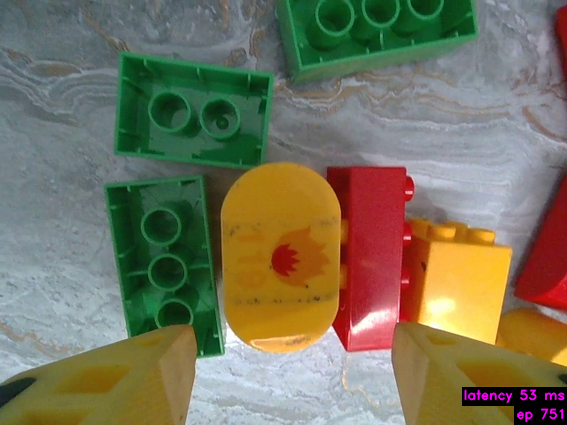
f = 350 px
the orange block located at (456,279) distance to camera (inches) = 5
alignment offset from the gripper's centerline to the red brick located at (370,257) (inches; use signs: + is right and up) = [1, 0]
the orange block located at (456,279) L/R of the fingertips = right
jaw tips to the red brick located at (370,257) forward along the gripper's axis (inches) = 1
